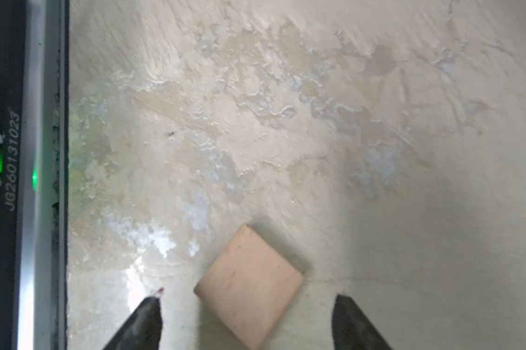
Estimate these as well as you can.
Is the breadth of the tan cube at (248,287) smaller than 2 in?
Yes
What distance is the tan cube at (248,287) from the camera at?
Around 113 mm.
